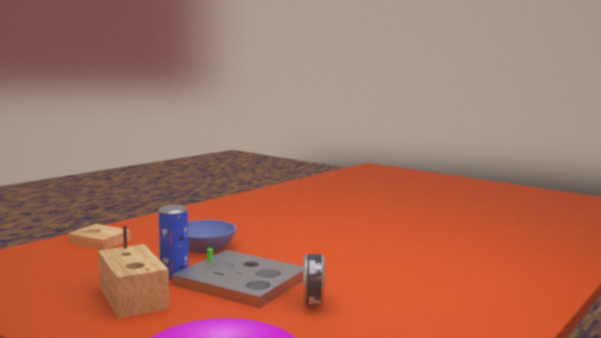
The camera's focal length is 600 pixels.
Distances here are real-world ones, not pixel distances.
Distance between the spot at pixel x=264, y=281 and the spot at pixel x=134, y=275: 9.1 inches
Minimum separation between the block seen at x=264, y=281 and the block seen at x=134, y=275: 1.4 inches
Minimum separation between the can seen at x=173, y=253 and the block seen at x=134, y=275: 1.1 inches
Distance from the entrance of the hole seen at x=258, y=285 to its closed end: 0.6 inches
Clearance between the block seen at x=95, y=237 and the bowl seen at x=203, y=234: 4.6 inches
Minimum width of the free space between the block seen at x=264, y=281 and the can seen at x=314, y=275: 1.3 inches
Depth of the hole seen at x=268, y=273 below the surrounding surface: 0.5 inches
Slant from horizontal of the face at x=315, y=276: 63°
